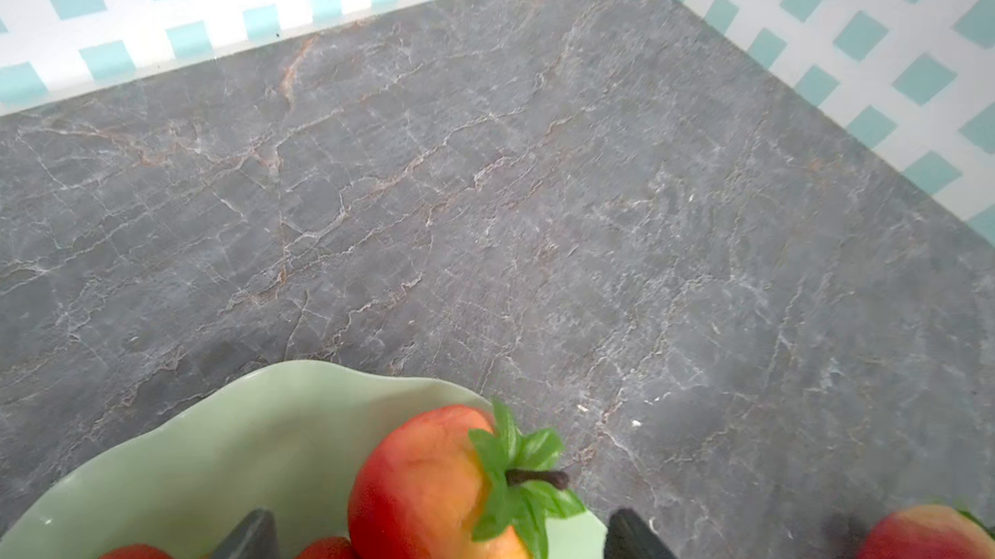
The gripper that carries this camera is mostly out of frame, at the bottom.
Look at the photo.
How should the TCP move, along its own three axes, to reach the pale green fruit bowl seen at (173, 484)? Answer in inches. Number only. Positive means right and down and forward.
-3.7, 1.8, 2.2
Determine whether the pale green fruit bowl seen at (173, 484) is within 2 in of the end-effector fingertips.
Nope
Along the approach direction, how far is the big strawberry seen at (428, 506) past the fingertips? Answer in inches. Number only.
1.2
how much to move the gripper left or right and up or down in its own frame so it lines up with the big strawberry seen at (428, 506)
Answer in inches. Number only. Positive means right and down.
-0.1, 1.0
